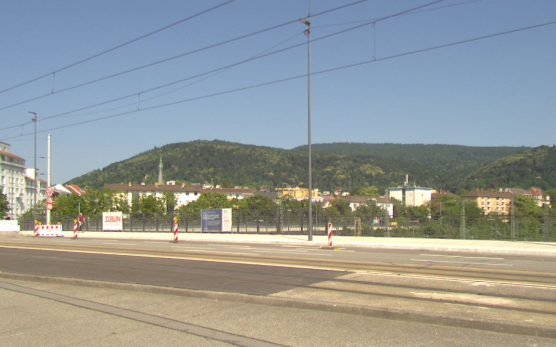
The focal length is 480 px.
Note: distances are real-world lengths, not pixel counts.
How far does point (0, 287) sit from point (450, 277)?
879 cm

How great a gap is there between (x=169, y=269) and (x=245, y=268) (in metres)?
1.79

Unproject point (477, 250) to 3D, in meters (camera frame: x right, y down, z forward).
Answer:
(8.52, 3.24, 20.86)

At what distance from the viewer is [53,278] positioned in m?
9.41

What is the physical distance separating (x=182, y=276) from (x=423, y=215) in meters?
20.9

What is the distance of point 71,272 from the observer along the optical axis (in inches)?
404

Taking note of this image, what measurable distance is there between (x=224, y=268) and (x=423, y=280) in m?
4.44

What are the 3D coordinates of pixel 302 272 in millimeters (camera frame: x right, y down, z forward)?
(509, 2037, 10041)

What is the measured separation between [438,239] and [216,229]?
1762cm

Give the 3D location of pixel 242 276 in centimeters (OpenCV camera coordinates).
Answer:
(-72, 200, 939)

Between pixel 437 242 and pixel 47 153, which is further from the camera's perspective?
pixel 47 153

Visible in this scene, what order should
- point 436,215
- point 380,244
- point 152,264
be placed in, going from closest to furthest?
point 152,264 → point 380,244 → point 436,215

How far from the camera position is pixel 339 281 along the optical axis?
8640 mm

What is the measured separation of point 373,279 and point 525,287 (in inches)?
97.4

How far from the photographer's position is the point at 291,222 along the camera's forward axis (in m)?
33.4

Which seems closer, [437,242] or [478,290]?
[478,290]

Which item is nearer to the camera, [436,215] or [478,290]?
[478,290]

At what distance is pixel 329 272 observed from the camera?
10.0 m

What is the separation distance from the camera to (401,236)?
28324 mm

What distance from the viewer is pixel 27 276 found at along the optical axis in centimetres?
976

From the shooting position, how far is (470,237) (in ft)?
85.2

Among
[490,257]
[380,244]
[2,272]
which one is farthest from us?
[380,244]

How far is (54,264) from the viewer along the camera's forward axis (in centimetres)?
1191
